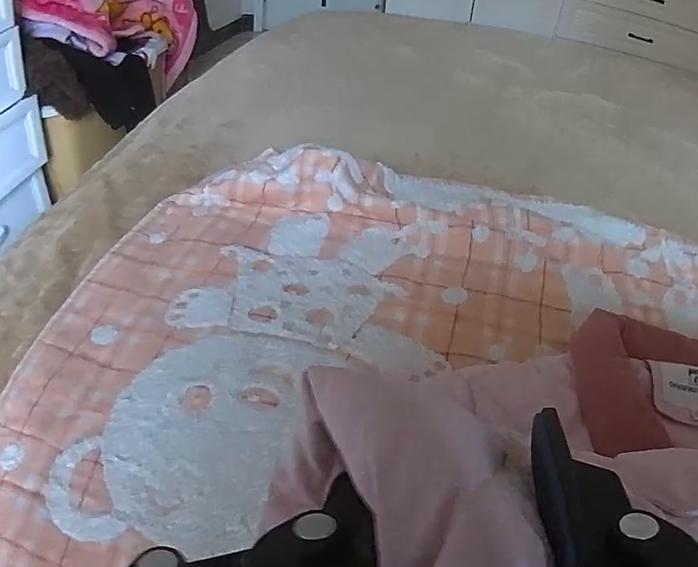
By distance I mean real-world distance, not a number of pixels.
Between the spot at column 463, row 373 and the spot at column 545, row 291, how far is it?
14.0 centimeters
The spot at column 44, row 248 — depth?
50.8 centimeters
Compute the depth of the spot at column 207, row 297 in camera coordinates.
44.7 centimeters
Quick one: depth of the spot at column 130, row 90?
134.5 centimeters
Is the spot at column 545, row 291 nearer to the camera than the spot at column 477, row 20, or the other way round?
the spot at column 545, row 291
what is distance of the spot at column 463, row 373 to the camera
38.0 centimeters
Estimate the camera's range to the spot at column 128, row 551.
28.0 centimeters
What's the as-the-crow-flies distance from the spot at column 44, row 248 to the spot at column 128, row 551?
36.3 centimeters
